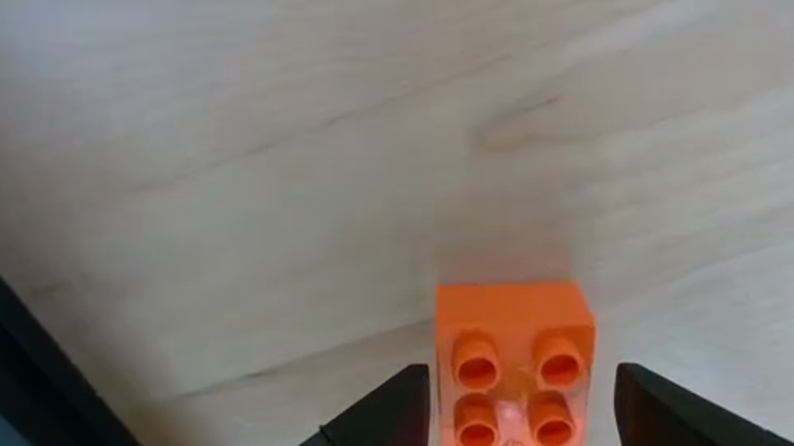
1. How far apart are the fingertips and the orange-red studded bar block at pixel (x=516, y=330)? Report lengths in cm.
2.0 cm
